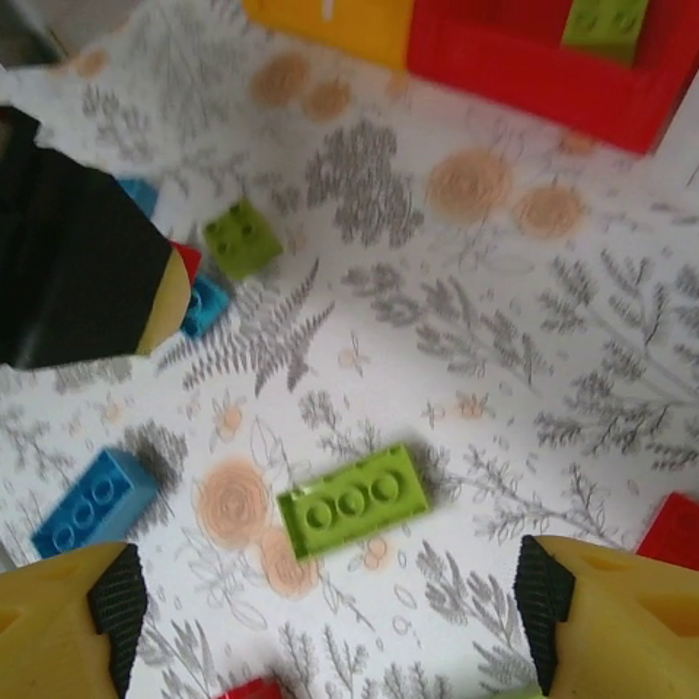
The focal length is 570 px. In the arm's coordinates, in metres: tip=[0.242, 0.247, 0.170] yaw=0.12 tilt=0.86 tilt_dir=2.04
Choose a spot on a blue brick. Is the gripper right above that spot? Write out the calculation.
Blue brick: pixel (207, 299)
Spot straight below the gripper: (472, 558)
Error right in the picture ~ -0.126 m
Error up in the picture ~ 0.135 m
Picture right, in the arm's axes = (cos(yaw), sin(yaw)) = (cos(0.12), sin(0.12)) = (0.993, 0.120)
Picture up, in the arm's axes = (-sin(yaw), cos(yaw)) = (-0.120, 0.993)
Move = error right * picture right + error up * picture up = -0.126 * (0.993, 0.120) + 0.135 * (-0.120, 0.993) = (-0.141, 0.119) m
Goal = tip + move = (0.242, 0.247) + (-0.141, 0.119) = (0.101, 0.366) m
Length of the move = sqrt((-0.141)**2 + 0.119**2) = 0.185 m
Lined up (within 0.02 m)? 0.185 >= 0.02, so no
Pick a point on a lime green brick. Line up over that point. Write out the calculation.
Lime green brick: pixel (242, 243)
Spot straight below the gripper: (472, 558)
Error right in the picture ~ -0.098 m
Error up in the picture ~ 0.157 m
Picture right, in the arm's axes = (cos(yaw), sin(yaw)) = (cos(0.12), sin(0.12)) = (0.993, 0.120)
Picture up, in the arm's axes = (-sin(yaw), cos(yaw)) = (-0.120, 0.993)
Move = error right * picture right + error up * picture up = -0.098 * (0.993, 0.120) + 0.157 * (-0.120, 0.993) = (-0.116, 0.144) m
Goal = tip + move = (0.242, 0.247) + (-0.116, 0.144) = (0.126, 0.391) m
Length of the move = sqrt((-0.116)**2 + 0.144**2) = 0.185 m
Lined up to begin with (within 0.02 m)? 0.185 >= 0.02, so no
